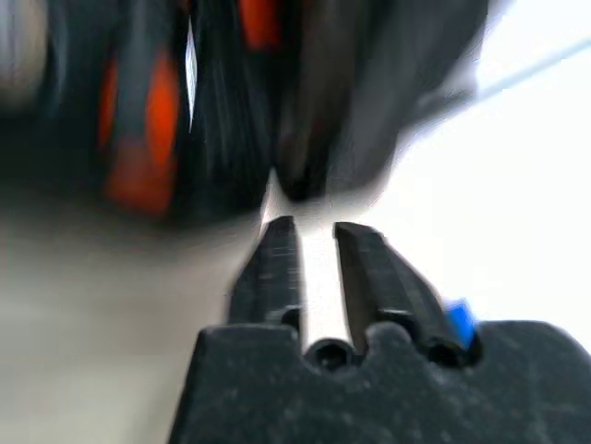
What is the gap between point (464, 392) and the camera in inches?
1.88

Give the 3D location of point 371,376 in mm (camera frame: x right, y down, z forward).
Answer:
(12, 22, 52)

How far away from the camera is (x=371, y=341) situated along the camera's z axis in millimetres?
59

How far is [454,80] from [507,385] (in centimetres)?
11.0

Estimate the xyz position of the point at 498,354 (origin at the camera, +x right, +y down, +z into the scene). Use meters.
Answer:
(0.030, 0.019, 0.053)

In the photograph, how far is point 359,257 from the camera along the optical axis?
0.260 feet

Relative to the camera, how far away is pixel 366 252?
0.08 metres

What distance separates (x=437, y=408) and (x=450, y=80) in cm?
11.4

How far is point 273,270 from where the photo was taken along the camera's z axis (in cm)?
7.7

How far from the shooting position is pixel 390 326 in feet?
0.20

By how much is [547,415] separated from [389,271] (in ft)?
0.12

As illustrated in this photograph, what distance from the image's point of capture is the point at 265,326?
2.47 inches

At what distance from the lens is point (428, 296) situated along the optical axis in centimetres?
7.3

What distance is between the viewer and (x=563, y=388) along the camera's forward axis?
0.05 metres

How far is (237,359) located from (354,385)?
0.057 feet

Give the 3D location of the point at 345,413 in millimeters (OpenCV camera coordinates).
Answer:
(7, 25, 47)
